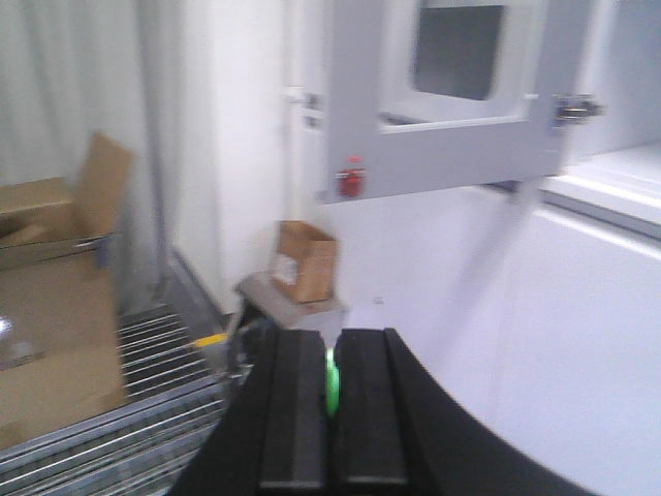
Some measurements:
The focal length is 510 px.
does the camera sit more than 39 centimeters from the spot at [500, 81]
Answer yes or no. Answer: Yes
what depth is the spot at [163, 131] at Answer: 166 centimeters
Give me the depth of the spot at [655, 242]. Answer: 70 centimeters
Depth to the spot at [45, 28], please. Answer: 145 centimeters
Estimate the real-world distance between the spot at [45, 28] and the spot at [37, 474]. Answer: 117 centimeters
